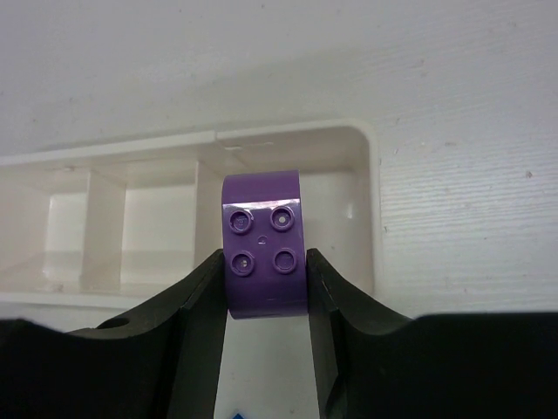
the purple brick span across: 3.0 cm
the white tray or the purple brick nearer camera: the purple brick
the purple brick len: 5.7 cm
